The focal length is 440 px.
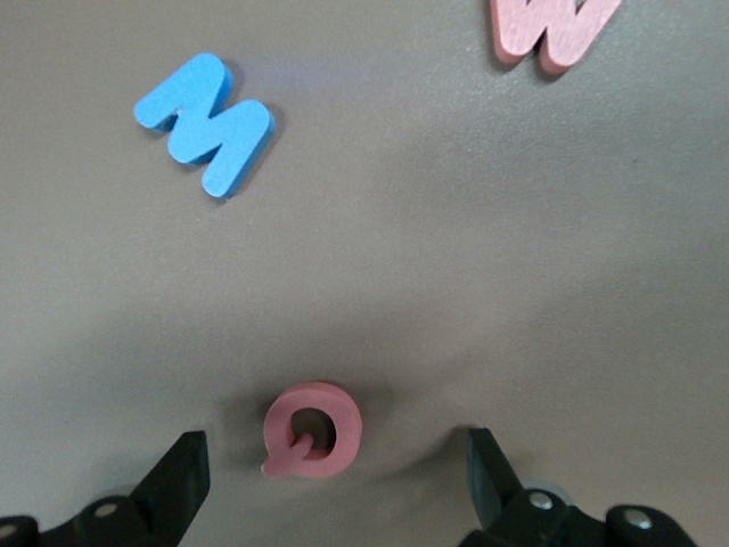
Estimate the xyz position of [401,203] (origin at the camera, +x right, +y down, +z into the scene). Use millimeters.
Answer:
(11, -23, 141)

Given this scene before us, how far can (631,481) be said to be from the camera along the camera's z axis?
14.6 centimetres

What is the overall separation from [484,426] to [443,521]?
0.04 m

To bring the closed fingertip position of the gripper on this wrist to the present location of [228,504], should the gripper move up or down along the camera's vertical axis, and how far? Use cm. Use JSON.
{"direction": "down", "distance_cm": 2.4}

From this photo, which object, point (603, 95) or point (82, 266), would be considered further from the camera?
point (82, 266)

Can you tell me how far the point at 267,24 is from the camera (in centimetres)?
13.7

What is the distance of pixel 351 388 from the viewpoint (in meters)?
0.15

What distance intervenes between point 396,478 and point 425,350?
47mm

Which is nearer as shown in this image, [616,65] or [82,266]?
[616,65]

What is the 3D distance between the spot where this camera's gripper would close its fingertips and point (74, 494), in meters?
0.10

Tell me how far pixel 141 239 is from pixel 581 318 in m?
0.15

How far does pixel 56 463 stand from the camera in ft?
0.54

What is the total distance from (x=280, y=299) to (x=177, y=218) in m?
0.04

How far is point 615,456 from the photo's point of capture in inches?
5.72

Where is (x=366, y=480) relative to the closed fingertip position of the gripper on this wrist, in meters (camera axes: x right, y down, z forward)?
(0.011, 0.012, -0.010)

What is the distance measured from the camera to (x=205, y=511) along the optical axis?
0.16m

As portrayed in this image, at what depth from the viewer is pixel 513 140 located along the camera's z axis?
13.5 centimetres

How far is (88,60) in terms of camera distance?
143 millimetres

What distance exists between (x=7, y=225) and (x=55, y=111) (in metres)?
0.04

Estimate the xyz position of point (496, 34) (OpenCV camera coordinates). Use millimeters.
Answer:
(38, -70, 128)

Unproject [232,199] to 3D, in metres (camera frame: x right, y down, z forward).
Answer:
(-0.044, -0.025, 0.144)

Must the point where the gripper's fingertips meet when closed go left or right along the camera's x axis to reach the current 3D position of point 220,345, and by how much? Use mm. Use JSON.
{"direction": "left", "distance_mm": 40}

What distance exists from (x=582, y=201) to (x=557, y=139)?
0.02 metres

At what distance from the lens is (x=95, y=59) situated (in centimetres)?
14.2
